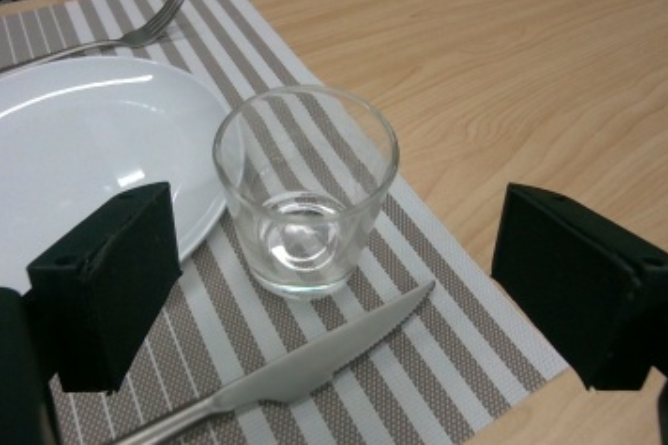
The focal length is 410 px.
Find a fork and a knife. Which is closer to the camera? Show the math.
Fork: at (143, 36), depth ≈ 33.8 cm
Knife: at (301, 370), depth ≈ 19.3 cm
Compare the depths: 19.3 < 33.8
Closer: knife
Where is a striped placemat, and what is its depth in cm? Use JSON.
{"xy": [468, 359], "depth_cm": 20.3}
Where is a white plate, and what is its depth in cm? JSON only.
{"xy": [94, 126], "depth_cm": 27.9}
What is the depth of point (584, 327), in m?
0.077
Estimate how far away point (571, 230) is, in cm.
7.9
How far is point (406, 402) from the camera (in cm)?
19.1
